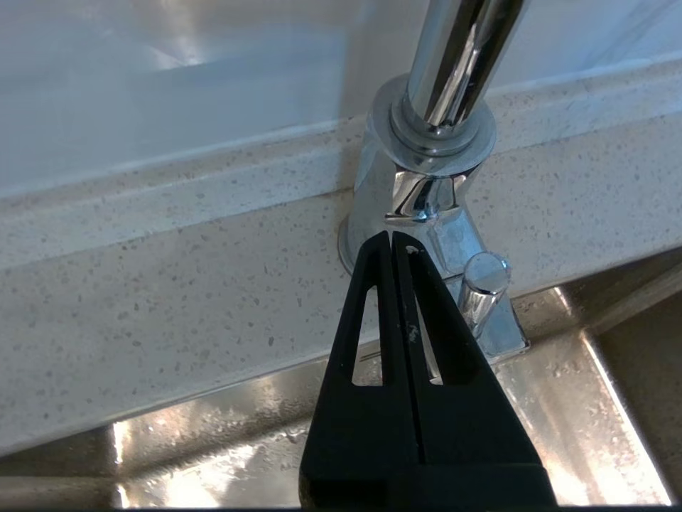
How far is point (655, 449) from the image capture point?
1.425ft

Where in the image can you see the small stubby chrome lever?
[483,284]

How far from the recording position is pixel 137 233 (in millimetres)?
276

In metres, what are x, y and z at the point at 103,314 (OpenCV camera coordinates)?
(-0.131, 0.033, 0.259)

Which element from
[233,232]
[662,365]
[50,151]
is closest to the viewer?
[50,151]

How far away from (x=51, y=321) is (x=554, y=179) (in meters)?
0.318

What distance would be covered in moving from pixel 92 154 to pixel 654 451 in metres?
0.532

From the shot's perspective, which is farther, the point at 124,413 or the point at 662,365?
the point at 662,365

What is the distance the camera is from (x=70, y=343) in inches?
9.94

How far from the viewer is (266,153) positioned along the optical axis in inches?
10.43

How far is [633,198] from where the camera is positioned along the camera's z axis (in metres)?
0.305

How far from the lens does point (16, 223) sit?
0.817 feet

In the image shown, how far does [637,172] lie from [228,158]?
0.273 meters

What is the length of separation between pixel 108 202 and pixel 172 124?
6.3 centimetres

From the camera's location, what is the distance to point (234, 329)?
0.853 ft

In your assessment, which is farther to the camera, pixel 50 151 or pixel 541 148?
pixel 541 148

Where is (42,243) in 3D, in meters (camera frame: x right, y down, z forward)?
(-0.166, -0.007, 0.263)

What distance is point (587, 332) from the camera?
1.585 feet
